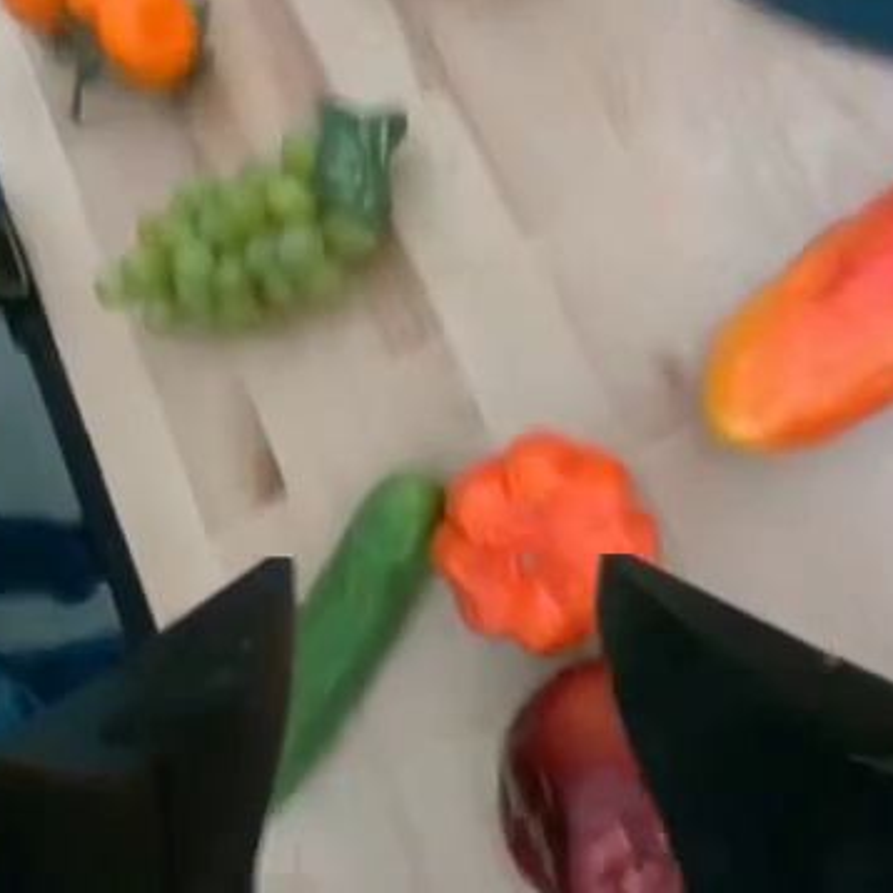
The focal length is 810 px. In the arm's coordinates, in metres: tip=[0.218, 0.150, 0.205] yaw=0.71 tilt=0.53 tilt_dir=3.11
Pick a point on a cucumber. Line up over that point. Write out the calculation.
Cucumber: at (367, 589)
Spot straight below the gripper: (603, 502)
Gap right in the image ≈ -0.089 m
Gap up in the image ≈ -0.038 m
Image right, in the arm's axes = (cos(yaw), sin(yaw)) = (cos(0.71), sin(0.71)) = (0.758, 0.652)
Image up, in the arm's axes = (-sin(yaw), cos(yaw)) = (-0.652, 0.758)
Move = gap right × image right + gap up × image up = -0.089 × (0.758, 0.652) + (-0.038) × (-0.652, 0.758) = (-0.043, -0.087) m
New position = tip + move = (0.218, 0.150) + (-0.043, -0.087) = (0.175, 0.063) m
Distance to move = √((-0.043)² + (-0.087)²) = 0.097 m
Already lined up (within 0.02 m)? 0.097 ≥ 0.02, so no
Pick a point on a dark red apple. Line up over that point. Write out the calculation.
Dark red apple: at (582, 826)
Spot straight below the gripper: (603, 502)
Gap right in the image ≈ 0.000 m
Gap up in the image ≈ -0.089 m
Image right, in the arm's axes = (cos(yaw), sin(yaw)) = (cos(0.71), sin(0.71)) = (0.758, 0.652)
Image up, in the arm's axes = (-sin(yaw), cos(yaw)) = (-0.652, 0.758)
Move = gap right × image right + gap up × image up = 0.000 × (0.758, 0.652) + (-0.089) × (-0.652, 0.758) = (0.058, -0.067) m
New position = tip + move = (0.218, 0.150) + (0.058, -0.067) = (0.276, 0.083) m
Distance to move = √(0.058² + (-0.067)²) = 0.089 m
Already lined up (within 0.02 m)? 0.089 ≥ 0.02, so no
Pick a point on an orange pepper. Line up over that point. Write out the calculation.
Orange pepper: at (545, 510)
Spot straight below the gripper: (603, 502)
Gap right in the image ≈ -0.018 m
Gap up in the image ≈ -0.003 m
Image right, in the arm's axes = (cos(yaw), sin(yaw)) = (cos(0.71), sin(0.71)) = (0.758, 0.652)
Image up, in the arm's axes = (-sin(yaw), cos(yaw)) = (-0.652, 0.758)
Move = gap right × image right + gap up × image up = -0.018 × (0.758, 0.652) + (-0.003) × (-0.652, 0.758) = (-0.012, -0.014) m
New position = tip + move = (0.218, 0.150) + (-0.012, -0.014) = (0.206, 0.136) m
Distance to move = √((-0.012)² + (-0.014)²) = 0.018 m
Already lined up (within 0.02 m)? 0.018 < 0.02, so yes
